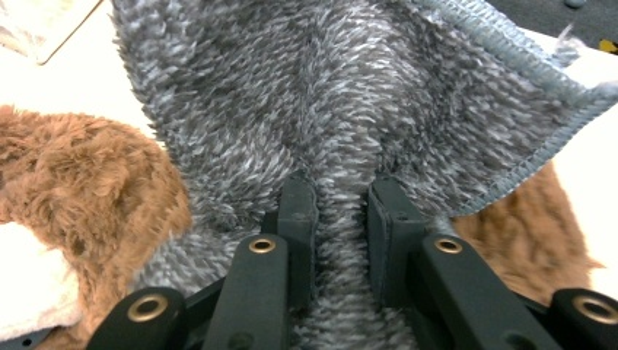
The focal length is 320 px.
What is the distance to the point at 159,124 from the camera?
0.09 metres

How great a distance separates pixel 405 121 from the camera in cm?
9.6

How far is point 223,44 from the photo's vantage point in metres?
0.09

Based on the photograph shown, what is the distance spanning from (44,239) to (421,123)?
0.623 ft

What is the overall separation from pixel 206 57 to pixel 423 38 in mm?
62

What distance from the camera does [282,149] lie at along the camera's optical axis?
110 millimetres

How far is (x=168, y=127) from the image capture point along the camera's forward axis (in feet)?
0.31

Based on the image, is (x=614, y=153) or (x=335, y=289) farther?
(x=614, y=153)

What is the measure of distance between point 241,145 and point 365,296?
0.06m

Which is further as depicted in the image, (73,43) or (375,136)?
(73,43)

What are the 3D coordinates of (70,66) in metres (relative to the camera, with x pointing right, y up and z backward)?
(-0.209, 0.097, -0.277)

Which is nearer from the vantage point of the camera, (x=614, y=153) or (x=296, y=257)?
(x=296, y=257)

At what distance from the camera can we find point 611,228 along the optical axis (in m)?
0.24

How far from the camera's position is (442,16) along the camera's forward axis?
0.09 meters

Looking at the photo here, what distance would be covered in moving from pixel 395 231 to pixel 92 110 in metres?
0.28

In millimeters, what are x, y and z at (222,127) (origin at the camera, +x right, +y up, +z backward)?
(-28, 16, -102)

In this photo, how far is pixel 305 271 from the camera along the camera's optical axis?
0.08m

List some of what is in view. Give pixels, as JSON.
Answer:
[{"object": "stitched blue-grey hem", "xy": [528, 165]}]
